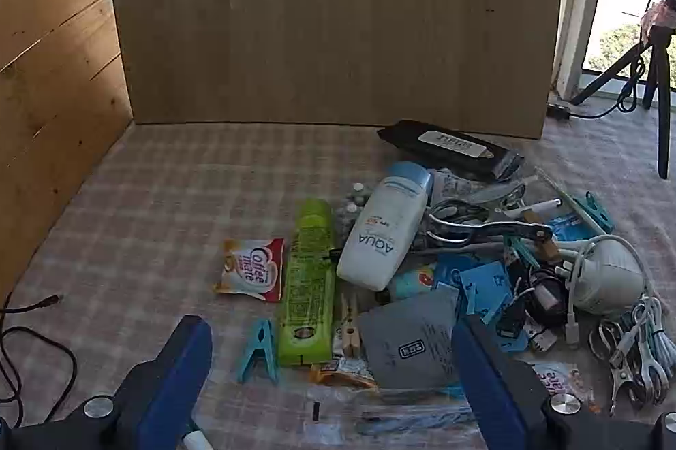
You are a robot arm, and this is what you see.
In a horizontally mirrored copy of this shot, the grey pouch sits on which side of the green tube, left or right? Left
With image rows numbered from the top starting at zero, is the row number of the white AQUA bottle at (x=383, y=235) smaller than that of the grey pouch? Yes
Picture a shutter sliding up over the image from the bottom. Which gets covered first: the white AQUA bottle at (x=383, y=235) or the grey pouch? The grey pouch
To reach the white adapter starting at the green tube, which would be the wrong way to move in the image, right or left? Left
Suppose the white adapter gets flicked horizontally so it crosses the whole picture before leaving. Does it go left or right? Left
